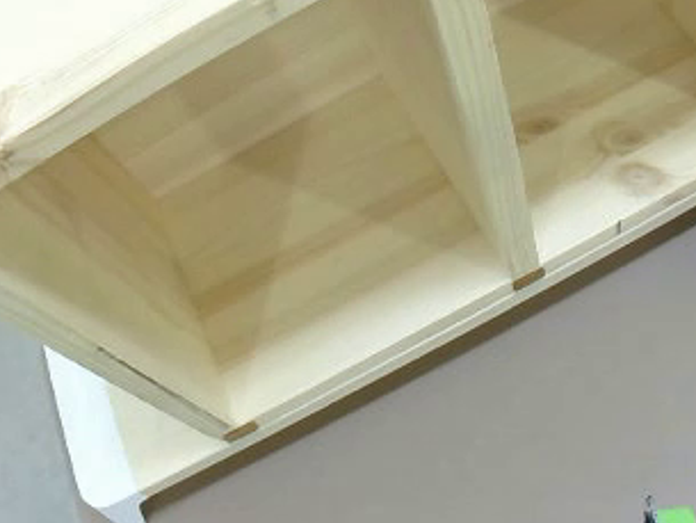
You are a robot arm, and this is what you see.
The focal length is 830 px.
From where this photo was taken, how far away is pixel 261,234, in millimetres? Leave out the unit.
523
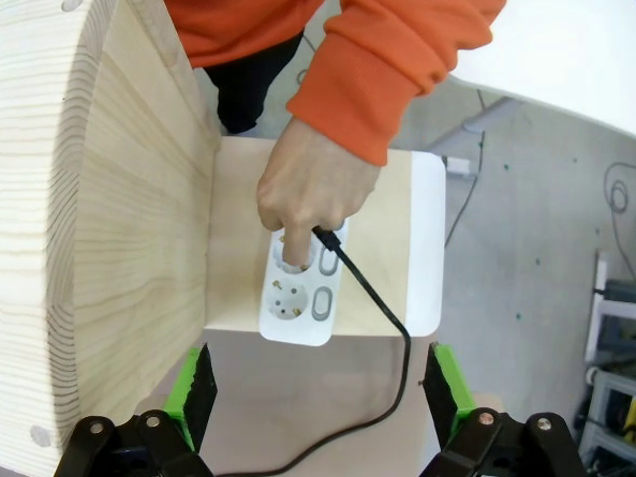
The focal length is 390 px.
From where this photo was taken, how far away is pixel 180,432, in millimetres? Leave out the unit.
92
